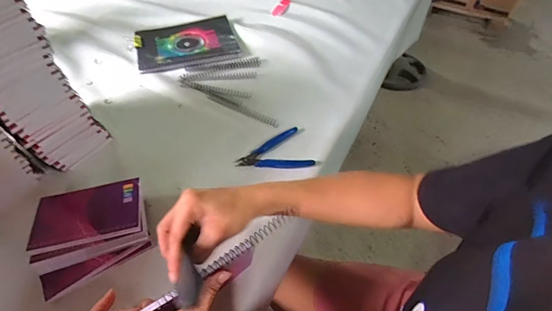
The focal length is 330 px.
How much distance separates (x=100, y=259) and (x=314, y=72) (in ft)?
1.638

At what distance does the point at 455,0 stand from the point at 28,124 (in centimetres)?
234.2

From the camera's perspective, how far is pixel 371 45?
730 mm

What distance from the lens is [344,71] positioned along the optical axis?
2.190 feet

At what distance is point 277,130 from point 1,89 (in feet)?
1.239

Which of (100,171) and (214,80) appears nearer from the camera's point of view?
(100,171)

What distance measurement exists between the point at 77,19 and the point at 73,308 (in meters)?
0.669

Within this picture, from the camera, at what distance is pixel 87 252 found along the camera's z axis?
403mm

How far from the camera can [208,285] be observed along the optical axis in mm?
332

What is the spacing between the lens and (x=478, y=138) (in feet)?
5.337

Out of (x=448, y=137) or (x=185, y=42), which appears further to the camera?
(x=448, y=137)

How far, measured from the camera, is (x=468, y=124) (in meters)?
1.696

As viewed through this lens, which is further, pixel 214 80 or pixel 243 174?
pixel 214 80

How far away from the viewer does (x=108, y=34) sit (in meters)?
0.745

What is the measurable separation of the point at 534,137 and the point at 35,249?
2.018 metres

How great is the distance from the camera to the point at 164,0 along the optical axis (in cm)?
82.7

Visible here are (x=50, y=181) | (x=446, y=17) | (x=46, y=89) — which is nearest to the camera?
(x=46, y=89)

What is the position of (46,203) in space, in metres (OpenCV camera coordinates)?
(-0.303, 0.064, 0.432)

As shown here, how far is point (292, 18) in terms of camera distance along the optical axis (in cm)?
80.2

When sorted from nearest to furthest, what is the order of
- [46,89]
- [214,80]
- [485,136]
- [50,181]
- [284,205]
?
[284,205] < [46,89] < [50,181] < [214,80] < [485,136]

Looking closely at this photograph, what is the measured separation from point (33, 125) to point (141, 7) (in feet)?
1.650

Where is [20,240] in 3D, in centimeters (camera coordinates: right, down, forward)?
(-34.1, 11.4, 43.7)

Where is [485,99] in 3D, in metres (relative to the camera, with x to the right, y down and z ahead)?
(1.168, -0.309, 1.817)
